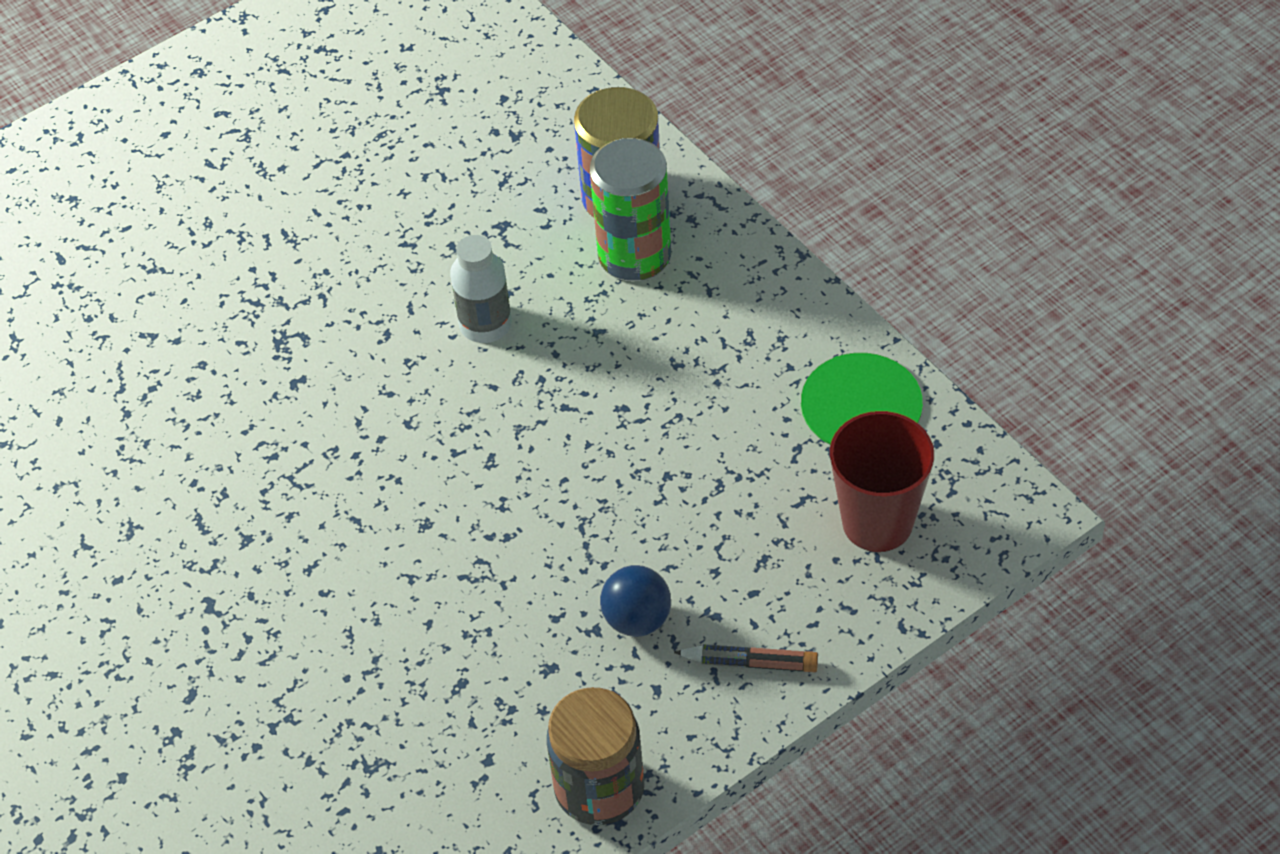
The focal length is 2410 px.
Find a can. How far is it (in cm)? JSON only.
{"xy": [631, 209], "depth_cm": 205.2}
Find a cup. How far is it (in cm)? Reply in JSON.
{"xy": [880, 467], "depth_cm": 196.0}
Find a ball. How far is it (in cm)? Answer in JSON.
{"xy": [635, 600], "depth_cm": 187.6}
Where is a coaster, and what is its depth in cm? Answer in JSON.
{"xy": [857, 391], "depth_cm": 204.7}
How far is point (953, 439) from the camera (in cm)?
201.8
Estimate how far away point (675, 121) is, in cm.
340.2
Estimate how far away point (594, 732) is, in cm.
175.6
